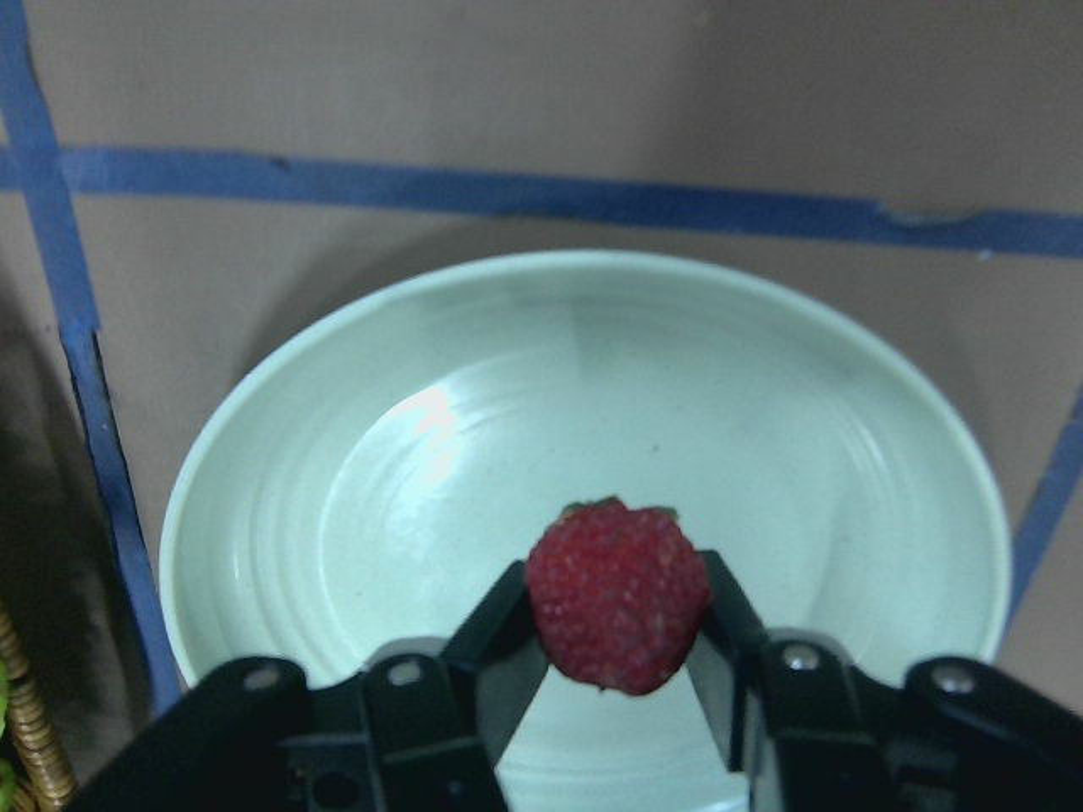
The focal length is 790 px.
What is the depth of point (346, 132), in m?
0.16
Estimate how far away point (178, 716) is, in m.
0.10
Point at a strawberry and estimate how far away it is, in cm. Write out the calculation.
Position in the image: (618, 587)
Edge pixels: (527, 573), (702, 614)
Span in pixels = sqrt((702 - 527)^2 + (614 - 573)^2) = 180 px
Physical span: about 2.9 cm
Distance from the camera = focal length * physical span / span in pixels = 790 * 2.9 / 180 = 12.7 cm
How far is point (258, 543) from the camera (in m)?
0.19
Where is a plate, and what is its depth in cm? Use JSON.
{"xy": [396, 455], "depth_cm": 18.4}
